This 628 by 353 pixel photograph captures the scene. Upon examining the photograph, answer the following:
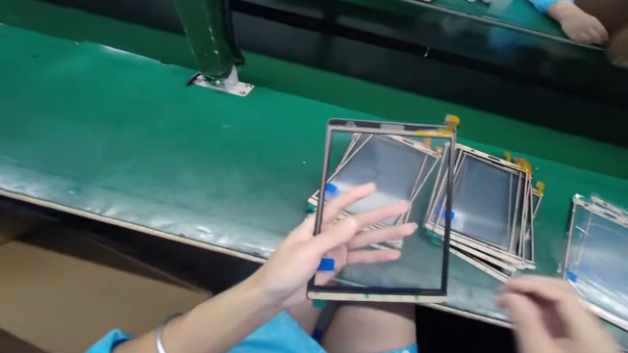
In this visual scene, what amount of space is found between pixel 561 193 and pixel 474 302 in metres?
0.28

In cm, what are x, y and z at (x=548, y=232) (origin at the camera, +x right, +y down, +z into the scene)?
(35.0, 10.9, 45.0)

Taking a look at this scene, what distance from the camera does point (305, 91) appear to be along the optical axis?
559 mm

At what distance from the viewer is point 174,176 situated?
0.44m

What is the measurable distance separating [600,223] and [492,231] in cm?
21.5

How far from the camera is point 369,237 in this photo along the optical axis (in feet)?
0.96

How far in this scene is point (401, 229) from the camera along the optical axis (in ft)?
0.94

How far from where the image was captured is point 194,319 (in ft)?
0.97

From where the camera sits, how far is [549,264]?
0.43 m

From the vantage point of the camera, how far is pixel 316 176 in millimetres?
465

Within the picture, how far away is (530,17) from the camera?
833 mm

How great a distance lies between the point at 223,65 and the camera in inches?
17.85

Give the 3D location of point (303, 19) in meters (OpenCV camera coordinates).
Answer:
(-0.027, -0.504, 0.671)

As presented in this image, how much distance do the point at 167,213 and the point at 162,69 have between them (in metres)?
0.34

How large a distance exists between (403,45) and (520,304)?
2.281 feet

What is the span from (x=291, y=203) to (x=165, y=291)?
0.57 meters

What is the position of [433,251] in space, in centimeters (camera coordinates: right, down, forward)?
(15.5, 12.4, 41.1)
